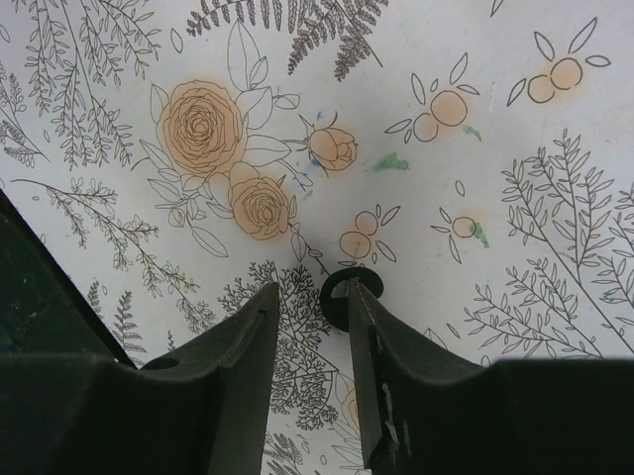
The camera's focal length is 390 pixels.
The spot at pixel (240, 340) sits 9cm from the camera.
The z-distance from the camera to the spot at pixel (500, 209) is 14cm.
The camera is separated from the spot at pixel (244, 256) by 17cm.
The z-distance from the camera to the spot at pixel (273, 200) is 16cm.
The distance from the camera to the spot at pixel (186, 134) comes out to 16cm.
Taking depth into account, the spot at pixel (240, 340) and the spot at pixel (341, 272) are 8cm apart.
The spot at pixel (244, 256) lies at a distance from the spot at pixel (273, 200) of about 3cm.
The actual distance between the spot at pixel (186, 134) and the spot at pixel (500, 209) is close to 13cm.
